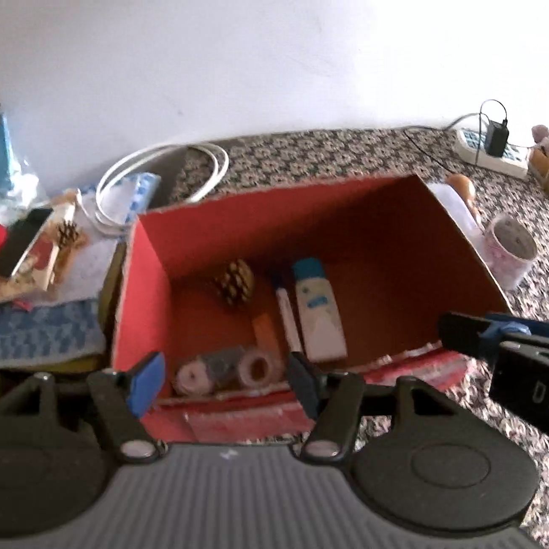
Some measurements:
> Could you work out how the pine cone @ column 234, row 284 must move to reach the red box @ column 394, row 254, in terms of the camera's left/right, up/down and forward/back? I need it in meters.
0.190 meters right; 0.035 meters up; 0.022 meters forward
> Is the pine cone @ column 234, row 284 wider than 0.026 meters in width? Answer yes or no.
yes
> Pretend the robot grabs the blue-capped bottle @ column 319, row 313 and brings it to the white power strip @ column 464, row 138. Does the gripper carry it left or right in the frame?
right
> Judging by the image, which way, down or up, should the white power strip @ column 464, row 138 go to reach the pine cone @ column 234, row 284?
down
